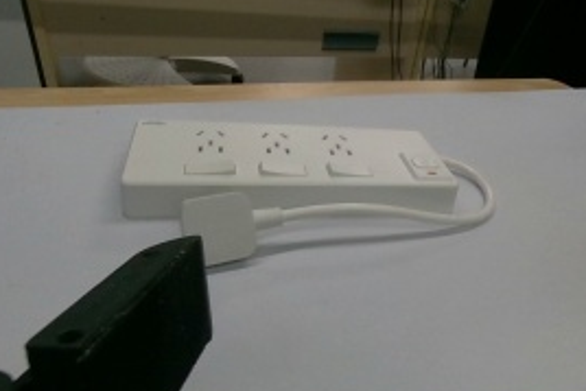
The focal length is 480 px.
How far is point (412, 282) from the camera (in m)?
0.274
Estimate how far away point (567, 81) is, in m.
1.381
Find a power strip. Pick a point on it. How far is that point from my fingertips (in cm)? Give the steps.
Where the fingertips would meet: at (406, 258), depth ≈ 11.4 cm
Power strip: at (296, 167), depth ≈ 30.7 cm
Ahead = object depth - fingertip depth = 30.7 - 11.4 = 19.3 cm
Right of the fingertips ≈ -5.4 cm
Down from the fingertips ≈ -4.6 cm
Distance = √(ahead² + right² + down²) = √(19.3² + (-5.4)² + (-4.6)²) = 20.6 cm
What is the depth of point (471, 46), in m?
1.837
